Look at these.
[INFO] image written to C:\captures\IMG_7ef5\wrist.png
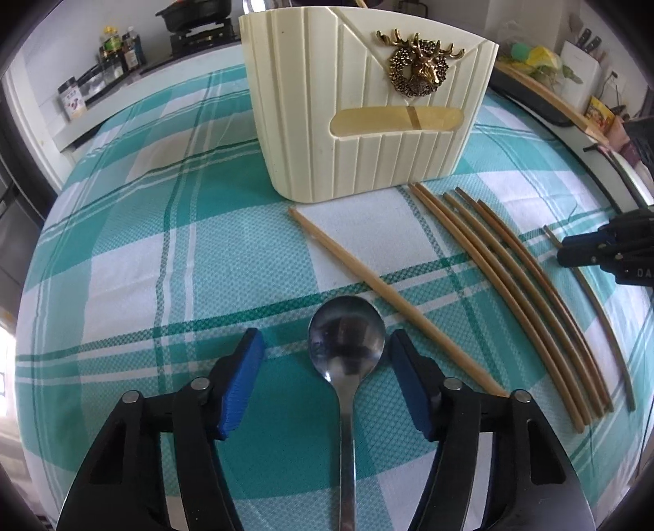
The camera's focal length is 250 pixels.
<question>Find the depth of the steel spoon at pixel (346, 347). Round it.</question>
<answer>roughly 4in</answer>
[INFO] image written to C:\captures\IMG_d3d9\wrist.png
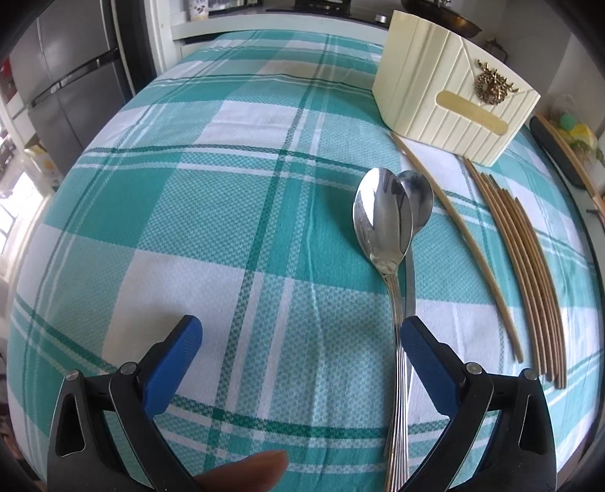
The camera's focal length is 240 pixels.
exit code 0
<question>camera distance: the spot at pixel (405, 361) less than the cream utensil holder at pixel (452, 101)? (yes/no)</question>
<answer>yes</answer>
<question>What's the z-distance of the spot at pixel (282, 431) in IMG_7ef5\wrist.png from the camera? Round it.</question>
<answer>roughly 4in</answer>
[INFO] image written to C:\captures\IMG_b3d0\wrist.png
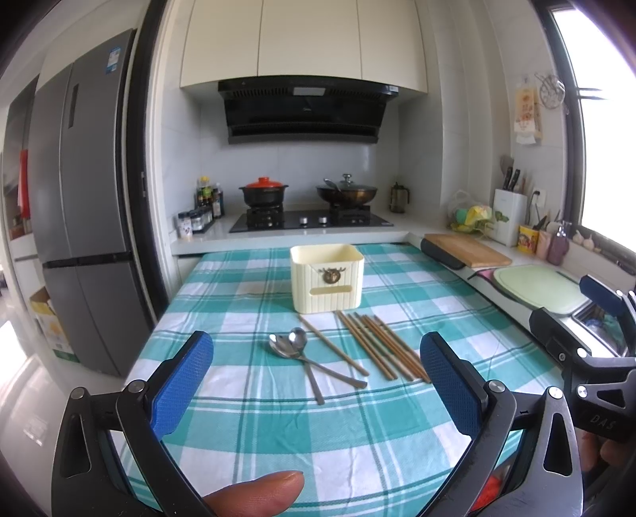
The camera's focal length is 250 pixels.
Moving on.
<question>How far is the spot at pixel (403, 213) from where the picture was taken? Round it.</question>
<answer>roughly 57in</answer>
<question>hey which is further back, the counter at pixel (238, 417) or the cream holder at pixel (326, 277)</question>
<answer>the cream holder</answer>
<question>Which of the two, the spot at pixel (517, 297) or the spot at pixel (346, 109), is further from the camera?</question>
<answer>the spot at pixel (346, 109)</answer>
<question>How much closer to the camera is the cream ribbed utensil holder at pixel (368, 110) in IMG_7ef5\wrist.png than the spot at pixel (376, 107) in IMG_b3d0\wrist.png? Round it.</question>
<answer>41in</answer>
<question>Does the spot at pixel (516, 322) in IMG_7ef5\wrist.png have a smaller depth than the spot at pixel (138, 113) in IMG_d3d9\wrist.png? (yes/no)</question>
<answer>yes</answer>
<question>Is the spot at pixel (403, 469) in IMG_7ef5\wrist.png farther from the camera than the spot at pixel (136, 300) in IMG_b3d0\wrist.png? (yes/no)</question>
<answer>no</answer>
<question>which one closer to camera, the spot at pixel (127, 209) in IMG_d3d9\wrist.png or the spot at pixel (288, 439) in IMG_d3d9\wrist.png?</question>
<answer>the spot at pixel (288, 439) in IMG_d3d9\wrist.png</answer>
